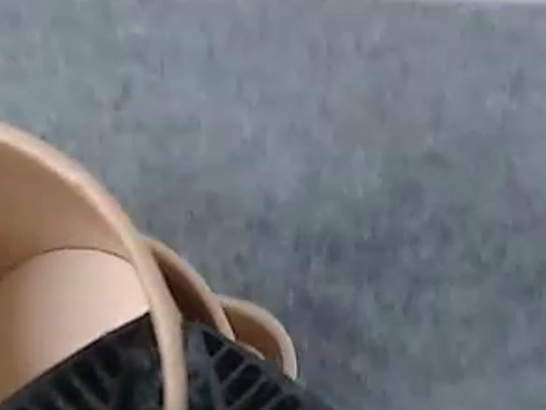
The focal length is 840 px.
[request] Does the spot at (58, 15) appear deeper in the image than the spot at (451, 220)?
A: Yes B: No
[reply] A
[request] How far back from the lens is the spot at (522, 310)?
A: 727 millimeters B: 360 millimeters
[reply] B
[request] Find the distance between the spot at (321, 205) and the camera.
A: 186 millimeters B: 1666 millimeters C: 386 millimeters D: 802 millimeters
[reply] C
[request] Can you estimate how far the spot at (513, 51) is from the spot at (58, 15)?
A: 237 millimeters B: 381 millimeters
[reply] A
